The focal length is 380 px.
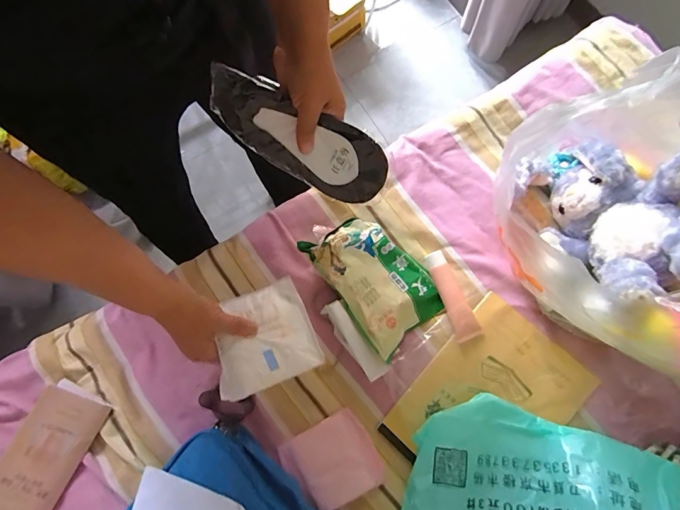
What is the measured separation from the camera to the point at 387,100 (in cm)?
129.5

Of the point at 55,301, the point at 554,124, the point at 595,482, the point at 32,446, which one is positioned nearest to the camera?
the point at 554,124

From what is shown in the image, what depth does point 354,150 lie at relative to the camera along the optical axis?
0.435 meters

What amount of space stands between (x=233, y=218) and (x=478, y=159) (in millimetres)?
838

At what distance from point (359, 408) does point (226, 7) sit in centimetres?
51.4

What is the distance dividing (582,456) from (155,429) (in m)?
0.556

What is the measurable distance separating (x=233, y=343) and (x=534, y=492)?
0.410m

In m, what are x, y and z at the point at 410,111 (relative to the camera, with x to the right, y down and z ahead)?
(0.231, -0.466, 1.251)

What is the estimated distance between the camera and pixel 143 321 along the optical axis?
1.896 ft

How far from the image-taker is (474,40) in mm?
1223

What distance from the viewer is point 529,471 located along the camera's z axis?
481 millimetres

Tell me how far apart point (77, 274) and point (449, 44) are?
1389 mm

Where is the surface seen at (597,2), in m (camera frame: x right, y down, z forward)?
(0.831, -0.813, 1.239)

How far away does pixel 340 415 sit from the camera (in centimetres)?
53.1

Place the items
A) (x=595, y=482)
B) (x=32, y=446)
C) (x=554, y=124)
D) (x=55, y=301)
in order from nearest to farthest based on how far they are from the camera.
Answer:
(x=554, y=124), (x=595, y=482), (x=32, y=446), (x=55, y=301)

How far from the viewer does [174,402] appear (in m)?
0.541

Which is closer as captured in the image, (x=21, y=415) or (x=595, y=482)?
(x=595, y=482)

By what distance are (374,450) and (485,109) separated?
0.556 m

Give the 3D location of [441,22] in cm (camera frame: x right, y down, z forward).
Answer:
(35.9, -82.0, 135.5)

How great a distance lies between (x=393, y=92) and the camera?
1.298m

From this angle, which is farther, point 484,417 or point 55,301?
point 55,301

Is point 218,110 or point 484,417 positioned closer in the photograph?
point 218,110

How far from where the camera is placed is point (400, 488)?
1.664ft
